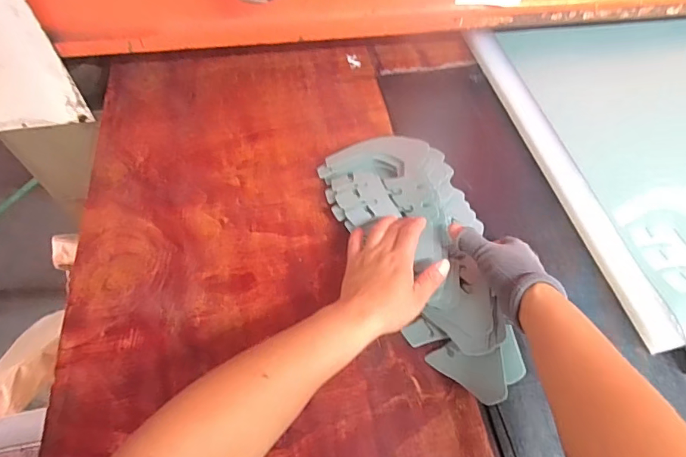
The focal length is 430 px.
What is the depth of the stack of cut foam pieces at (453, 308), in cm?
48.4
